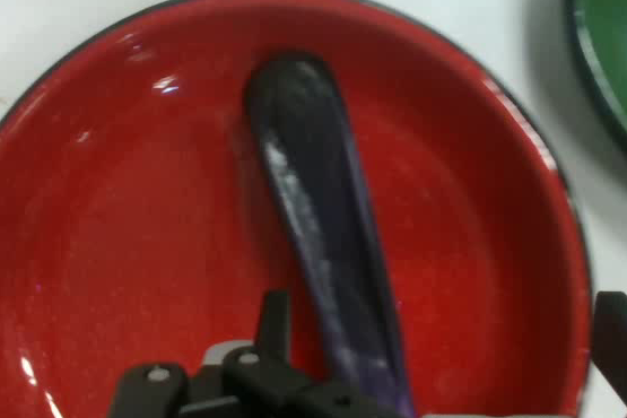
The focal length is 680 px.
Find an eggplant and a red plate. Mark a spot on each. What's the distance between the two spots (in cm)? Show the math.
Eggplant: at (323, 223), depth: about 24.8 cm
Red plate: at (97, 234), depth: about 29.0 cm
Offset in the image plane: about 9.6 cm
Depth offset = 29.0 - 24.8 = 4.2 cm
Distance = sqrt(offset in the image plane^2 + depth offset^2) = sqrt(9.6^2 + 4.2^2) = 10.5 cm
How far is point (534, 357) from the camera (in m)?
0.25
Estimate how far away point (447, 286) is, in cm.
27.4
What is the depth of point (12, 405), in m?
0.27
